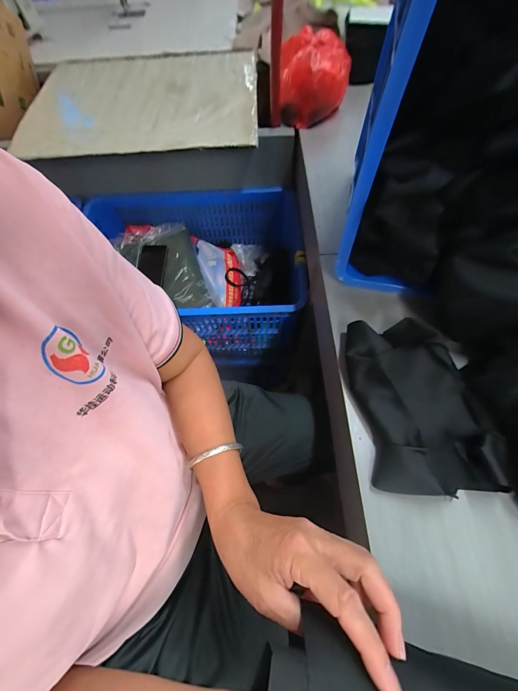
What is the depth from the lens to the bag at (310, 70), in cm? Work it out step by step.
Opposite edges: (308, 25), (308, 128)
True span across the view ≈ 25.3 cm
Span in pixels = 128 - 25 = 103 px
Focal length ≈ 290 px
Depth = focal length * true span / span in pixels = 290 * 25.3 / 103 = 71.2 cm
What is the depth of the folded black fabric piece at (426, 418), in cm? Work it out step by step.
Opposite edges: (413, 318), (413, 495)
True span across the view ≈ 23.7 cm
Span in pixels = 495 - 318 = 177 px
Depth = focal length * true span / span in pixels = 290 * 23.7 / 177 = 38.8 cm
